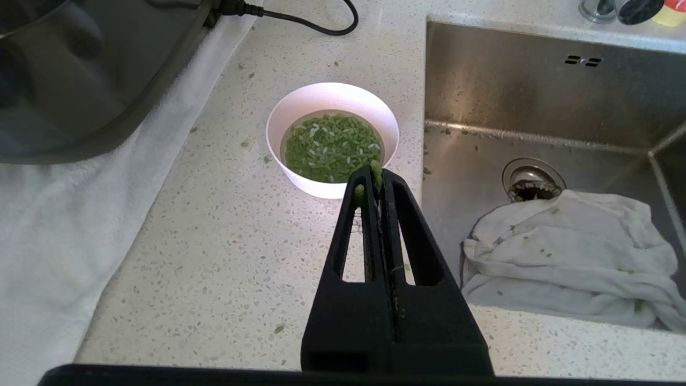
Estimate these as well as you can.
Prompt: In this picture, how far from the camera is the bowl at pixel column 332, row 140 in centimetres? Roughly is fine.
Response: 32 cm

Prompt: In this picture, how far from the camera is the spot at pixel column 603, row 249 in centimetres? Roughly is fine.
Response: 51 cm

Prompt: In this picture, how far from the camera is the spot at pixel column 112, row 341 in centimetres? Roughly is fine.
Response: 28 cm

